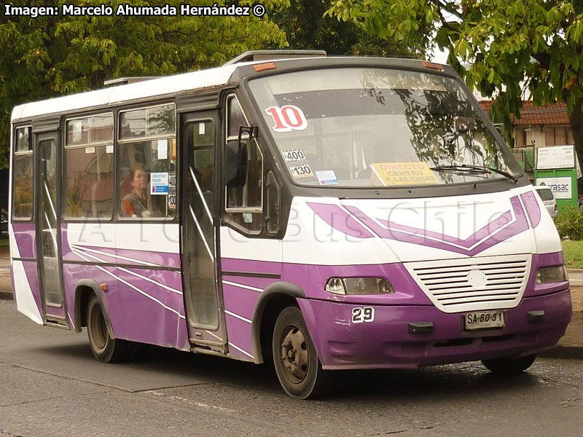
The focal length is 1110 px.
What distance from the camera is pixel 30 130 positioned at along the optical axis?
12.6m

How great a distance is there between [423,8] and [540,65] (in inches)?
66.6

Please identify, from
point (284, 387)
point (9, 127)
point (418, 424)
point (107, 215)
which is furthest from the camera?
point (9, 127)

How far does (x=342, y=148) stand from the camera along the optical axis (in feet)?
27.2

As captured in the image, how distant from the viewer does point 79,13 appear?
2577 centimetres

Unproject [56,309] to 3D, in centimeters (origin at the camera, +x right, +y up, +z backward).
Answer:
(-255, -99, -1202)

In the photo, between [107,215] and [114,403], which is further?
[107,215]

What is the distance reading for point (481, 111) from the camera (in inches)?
361

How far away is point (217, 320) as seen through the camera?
9.06 meters

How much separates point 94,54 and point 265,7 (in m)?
4.71

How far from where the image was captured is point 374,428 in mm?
7016

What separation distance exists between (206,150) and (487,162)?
232cm

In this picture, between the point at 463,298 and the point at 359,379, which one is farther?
the point at 359,379

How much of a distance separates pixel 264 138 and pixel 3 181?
3760 centimetres

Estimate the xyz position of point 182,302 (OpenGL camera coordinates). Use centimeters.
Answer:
(-94, -72, -954)

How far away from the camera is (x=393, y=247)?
7.60m

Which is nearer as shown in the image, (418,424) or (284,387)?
(418,424)

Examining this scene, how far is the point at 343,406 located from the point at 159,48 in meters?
19.9

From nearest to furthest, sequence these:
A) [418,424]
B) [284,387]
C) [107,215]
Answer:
[418,424], [284,387], [107,215]

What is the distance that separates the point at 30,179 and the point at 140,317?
3.10 meters

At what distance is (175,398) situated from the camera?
8.51 metres

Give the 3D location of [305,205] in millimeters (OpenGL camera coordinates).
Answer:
(102, 97, -7938)

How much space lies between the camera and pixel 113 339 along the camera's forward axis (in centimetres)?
1095
